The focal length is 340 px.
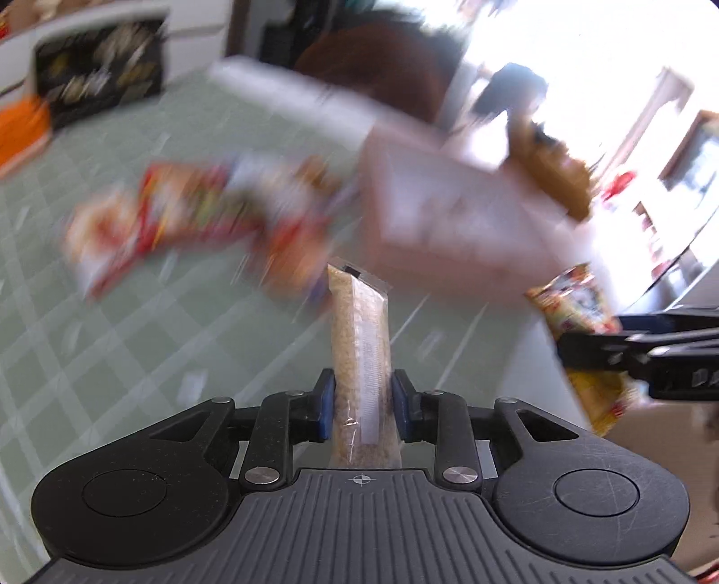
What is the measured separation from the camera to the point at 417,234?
23.6 cm

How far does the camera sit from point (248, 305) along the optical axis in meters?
0.23

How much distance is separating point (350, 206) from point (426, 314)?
0.14m

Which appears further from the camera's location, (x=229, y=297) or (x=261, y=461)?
(x=229, y=297)

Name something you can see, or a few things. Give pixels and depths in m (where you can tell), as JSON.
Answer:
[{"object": "long clear grain bar", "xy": [360, 346]}, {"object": "green checked tablecloth", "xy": [135, 337], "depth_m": 0.190}]

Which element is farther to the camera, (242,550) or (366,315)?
(366,315)

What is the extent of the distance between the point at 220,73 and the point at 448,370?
2.180 feet

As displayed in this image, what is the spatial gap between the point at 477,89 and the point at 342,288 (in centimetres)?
259.1

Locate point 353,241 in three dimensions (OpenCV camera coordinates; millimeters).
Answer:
(-5, -51, 307)

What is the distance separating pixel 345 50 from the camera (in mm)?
904

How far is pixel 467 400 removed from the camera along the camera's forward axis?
0.23 m

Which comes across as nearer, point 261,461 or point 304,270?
point 261,461

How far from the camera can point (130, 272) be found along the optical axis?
21.8 centimetres

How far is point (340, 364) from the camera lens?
14.3 centimetres

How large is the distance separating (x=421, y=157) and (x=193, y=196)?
0.869ft

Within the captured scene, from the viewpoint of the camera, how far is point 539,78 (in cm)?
144.9

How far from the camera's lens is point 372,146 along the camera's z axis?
1.070 ft

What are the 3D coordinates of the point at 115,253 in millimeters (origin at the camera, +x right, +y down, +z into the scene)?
(-187, -33, 208)
